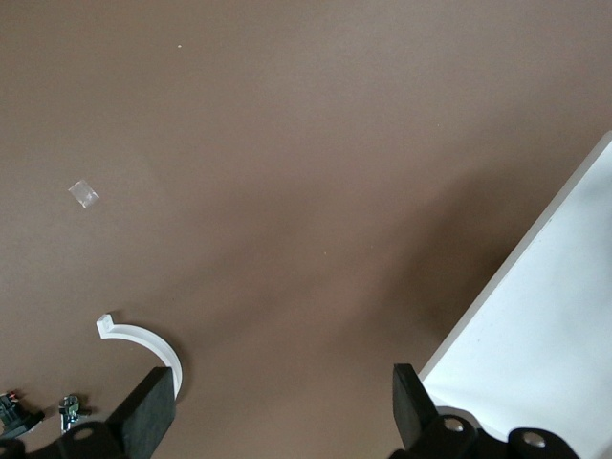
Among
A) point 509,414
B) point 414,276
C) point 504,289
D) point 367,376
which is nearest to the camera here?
point 504,289

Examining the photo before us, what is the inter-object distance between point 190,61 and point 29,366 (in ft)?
1.55

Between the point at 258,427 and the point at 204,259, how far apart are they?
28.3 centimetres

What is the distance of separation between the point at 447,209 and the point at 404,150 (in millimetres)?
100

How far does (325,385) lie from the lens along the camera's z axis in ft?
1.82

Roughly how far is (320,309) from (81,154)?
0.36m

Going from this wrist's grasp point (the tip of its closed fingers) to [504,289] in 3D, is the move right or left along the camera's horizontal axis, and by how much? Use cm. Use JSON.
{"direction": "right", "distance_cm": 17.1}

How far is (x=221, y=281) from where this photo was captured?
50.2cm

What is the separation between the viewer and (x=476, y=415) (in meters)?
0.35

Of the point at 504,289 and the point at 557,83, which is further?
the point at 557,83

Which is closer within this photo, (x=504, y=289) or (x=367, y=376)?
(x=504, y=289)

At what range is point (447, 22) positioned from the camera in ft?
1.42

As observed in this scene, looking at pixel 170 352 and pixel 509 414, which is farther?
pixel 170 352

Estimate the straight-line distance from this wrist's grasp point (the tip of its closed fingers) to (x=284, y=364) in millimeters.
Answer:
401

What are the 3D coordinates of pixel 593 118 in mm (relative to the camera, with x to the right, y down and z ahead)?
(365, -149, 472)

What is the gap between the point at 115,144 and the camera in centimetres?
44.7

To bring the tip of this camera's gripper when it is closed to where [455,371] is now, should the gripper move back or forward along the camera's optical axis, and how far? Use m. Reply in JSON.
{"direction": "forward", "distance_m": 0.160}

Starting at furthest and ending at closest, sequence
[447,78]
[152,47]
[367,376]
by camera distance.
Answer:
1. [367,376]
2. [447,78]
3. [152,47]

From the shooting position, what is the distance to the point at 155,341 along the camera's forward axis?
0.51 m

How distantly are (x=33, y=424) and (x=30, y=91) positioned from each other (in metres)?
0.45

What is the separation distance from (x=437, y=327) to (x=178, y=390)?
38.8cm

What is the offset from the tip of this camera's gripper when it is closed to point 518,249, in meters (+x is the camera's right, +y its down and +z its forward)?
(0.177, -0.050, 0.129)

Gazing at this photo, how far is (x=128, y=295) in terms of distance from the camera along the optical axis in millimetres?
499

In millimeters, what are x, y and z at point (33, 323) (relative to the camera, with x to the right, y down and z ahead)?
(-376, 123, 502)

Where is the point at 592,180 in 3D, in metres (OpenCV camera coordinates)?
(0.214, -0.040, 0.277)

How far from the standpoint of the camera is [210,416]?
55.9 centimetres

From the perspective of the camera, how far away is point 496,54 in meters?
0.45
